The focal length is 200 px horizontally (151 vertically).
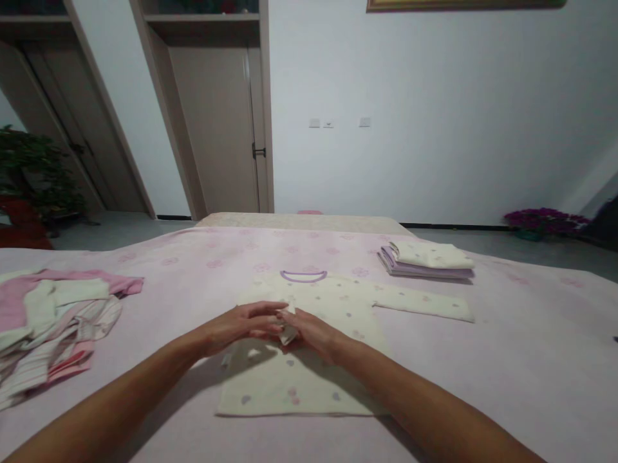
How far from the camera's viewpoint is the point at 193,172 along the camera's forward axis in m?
1.871

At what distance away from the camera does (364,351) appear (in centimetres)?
27.7

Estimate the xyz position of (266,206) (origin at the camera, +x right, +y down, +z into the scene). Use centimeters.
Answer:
(-47.9, -37.2, 218.4)

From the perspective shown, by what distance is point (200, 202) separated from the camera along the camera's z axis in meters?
2.064

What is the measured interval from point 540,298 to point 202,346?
788mm

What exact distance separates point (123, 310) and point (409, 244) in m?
0.792

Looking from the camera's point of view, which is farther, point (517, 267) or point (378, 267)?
point (517, 267)

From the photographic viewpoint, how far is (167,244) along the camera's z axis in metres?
0.718

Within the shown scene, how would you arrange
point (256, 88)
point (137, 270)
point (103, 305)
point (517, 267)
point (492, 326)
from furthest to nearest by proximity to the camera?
point (256, 88) > point (517, 267) > point (137, 270) > point (492, 326) > point (103, 305)

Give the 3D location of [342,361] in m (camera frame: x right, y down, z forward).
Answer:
(0.044, 0.233, 0.280)

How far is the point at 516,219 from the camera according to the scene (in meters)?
2.173

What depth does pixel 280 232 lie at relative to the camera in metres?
0.868

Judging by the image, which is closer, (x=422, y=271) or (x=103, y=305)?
(x=103, y=305)

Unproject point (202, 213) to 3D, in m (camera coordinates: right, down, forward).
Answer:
(-1.204, -0.269, 2.169)

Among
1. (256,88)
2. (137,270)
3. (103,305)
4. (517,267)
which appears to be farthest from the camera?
(256,88)

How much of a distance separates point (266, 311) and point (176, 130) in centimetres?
213.4

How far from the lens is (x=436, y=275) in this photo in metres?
0.585

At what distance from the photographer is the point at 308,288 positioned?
1.719 feet

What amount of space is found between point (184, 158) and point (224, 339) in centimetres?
210.7

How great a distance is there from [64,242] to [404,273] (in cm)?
232.1

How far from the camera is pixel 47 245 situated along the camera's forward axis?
1.401 metres

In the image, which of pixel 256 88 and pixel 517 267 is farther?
pixel 256 88

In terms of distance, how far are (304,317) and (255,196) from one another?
202.9 cm
